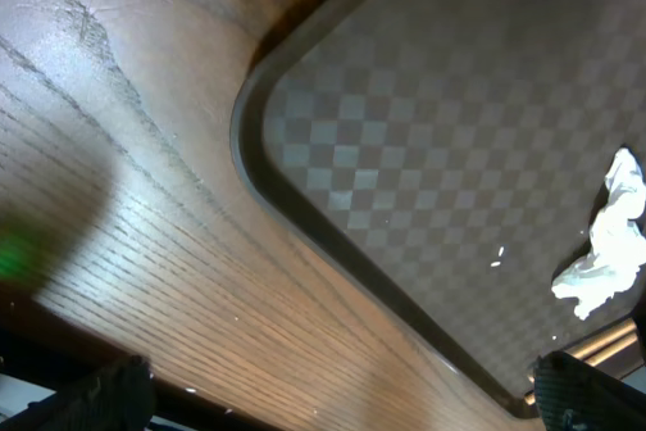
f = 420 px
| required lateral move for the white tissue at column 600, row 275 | right |
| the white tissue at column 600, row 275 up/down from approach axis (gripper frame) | down: 8.4 centimetres |
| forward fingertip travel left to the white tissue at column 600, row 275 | 17.6 centimetres |
